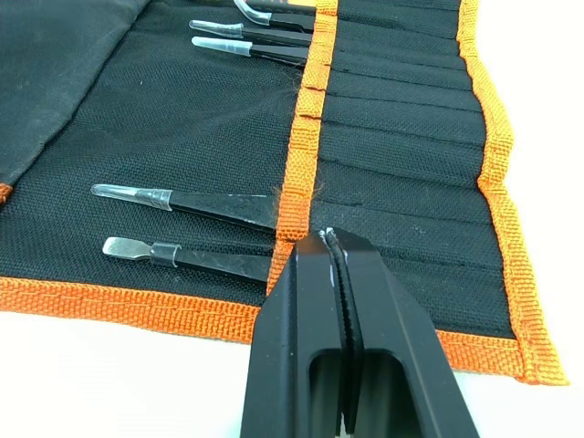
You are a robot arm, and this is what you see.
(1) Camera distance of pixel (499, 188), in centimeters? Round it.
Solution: 11cm
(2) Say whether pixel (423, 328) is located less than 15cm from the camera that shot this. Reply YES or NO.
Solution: YES
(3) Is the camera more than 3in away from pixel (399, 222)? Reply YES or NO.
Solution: YES
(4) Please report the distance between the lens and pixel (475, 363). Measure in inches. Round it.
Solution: 3in
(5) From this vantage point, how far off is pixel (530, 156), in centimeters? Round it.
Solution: 12cm
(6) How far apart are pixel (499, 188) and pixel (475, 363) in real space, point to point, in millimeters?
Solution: 57mm
